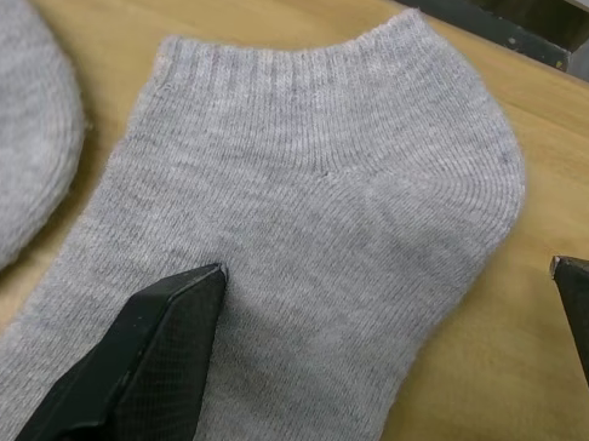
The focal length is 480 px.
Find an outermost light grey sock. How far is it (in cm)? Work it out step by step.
Pixel: (314, 264)
Endpoints: (89, 203), (405, 376)
Span in the image = √((405 - 89)² + (376 - 203)²) = 360 px
True span ≈ 8.2 cm
Depth = focal length × true span / span in the image = 480 × 8.2 / 360 = 10.9 cm
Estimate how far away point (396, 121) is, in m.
0.126
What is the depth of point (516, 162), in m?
0.127
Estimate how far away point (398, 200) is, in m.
0.119
